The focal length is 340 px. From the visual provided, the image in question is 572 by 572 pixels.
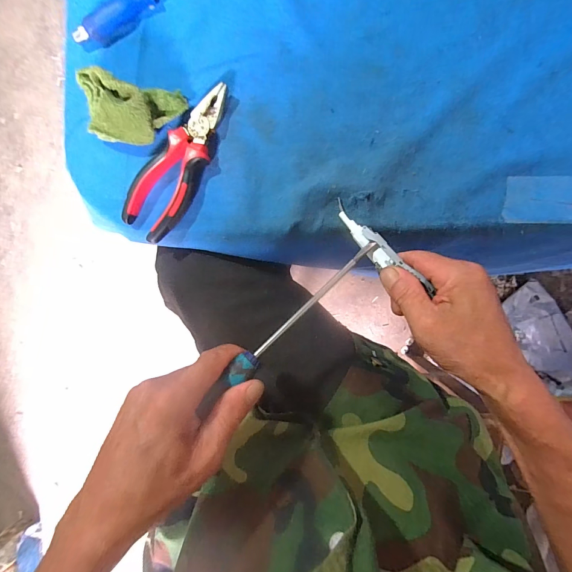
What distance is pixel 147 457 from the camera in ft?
0.713

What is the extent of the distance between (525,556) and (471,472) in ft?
0.241

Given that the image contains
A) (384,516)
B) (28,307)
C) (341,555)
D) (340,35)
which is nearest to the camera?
(341,555)

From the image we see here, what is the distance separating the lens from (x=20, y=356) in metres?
1.062

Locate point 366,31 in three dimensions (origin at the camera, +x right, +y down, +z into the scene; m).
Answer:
(0.075, -0.237, 0.315)

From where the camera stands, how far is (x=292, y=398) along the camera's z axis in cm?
35.9

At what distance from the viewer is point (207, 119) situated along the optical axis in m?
0.323

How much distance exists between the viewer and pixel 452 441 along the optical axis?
1.125 feet

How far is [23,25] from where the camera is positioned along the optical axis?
43.08 inches

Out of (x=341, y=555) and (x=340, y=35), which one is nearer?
(x=341, y=555)

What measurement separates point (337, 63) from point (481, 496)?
438 mm

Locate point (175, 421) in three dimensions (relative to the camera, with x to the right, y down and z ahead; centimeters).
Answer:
(-7.5, 9.1, 22.8)

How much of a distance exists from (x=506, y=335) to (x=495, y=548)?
21.2 centimetres

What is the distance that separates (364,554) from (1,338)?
1.298 m

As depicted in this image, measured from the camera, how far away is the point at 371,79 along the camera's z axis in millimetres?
315

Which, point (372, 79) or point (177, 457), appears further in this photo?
point (372, 79)

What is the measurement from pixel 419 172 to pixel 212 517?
1.264ft

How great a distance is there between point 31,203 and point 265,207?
1109mm

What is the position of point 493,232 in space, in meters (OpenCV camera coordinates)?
(0.191, -0.049, 0.312)

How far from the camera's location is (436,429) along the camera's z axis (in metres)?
0.342

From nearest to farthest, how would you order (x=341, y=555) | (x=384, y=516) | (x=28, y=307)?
(x=341, y=555) < (x=384, y=516) < (x=28, y=307)

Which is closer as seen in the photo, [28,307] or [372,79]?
[372,79]

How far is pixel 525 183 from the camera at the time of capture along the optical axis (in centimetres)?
29.9
